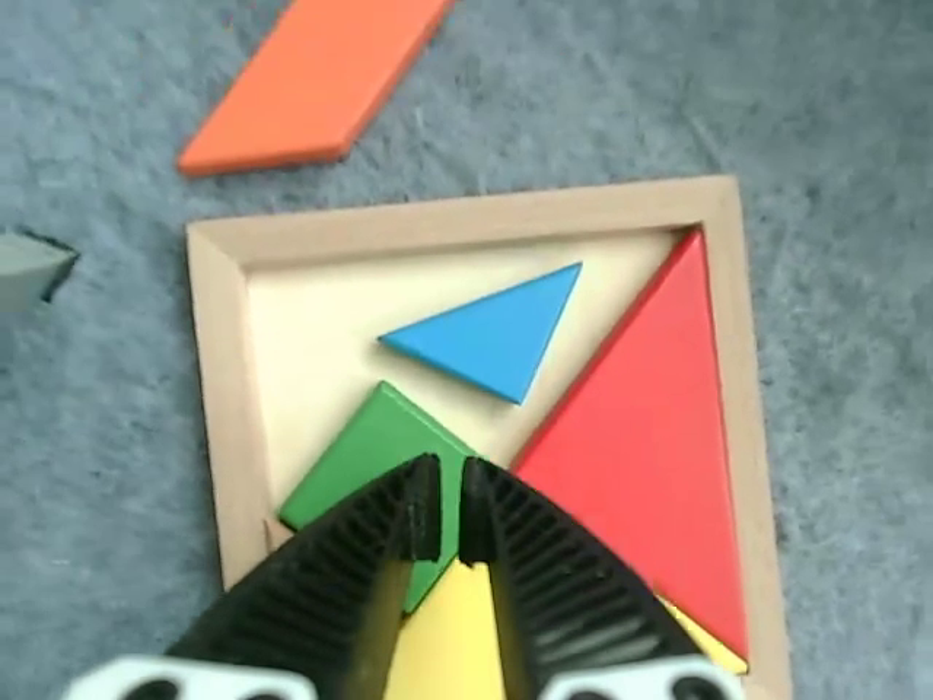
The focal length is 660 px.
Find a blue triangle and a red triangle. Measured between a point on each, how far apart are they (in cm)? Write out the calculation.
Blue triangle: pixel (489, 333), depth: about 14.4 cm
Red triangle: pixel (656, 439), depth: about 14.5 cm
Gap in the image plane: about 4.4 cm
Depth gap = 14.5 - 14.4 = 0.1 cm
Straight-line distance = sqrt(gap in the image plane^2 + depth gap^2) = sqrt(4.4^2 + 0.1^2) = 4.4 cm
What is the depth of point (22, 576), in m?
0.14
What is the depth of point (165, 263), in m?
0.14
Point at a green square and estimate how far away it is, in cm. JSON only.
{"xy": [372, 454], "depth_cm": 13.9}
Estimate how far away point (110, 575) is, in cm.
14.1
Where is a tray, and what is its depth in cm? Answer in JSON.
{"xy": [212, 395], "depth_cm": 13.7}
